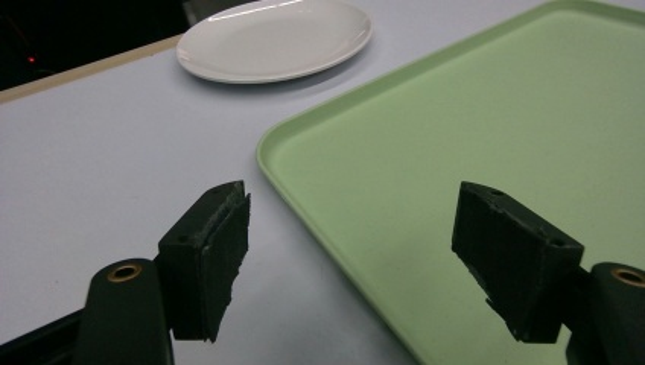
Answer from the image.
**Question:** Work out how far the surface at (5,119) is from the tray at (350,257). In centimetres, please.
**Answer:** 36.0 cm

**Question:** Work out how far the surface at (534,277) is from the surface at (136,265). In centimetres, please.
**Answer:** 8.5 cm

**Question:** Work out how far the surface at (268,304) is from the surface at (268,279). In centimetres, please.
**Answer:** 1.4 cm

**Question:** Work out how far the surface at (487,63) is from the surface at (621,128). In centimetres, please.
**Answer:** 11.4 cm

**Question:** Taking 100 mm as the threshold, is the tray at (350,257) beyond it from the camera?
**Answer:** yes

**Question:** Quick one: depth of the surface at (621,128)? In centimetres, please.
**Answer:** 22.5 cm

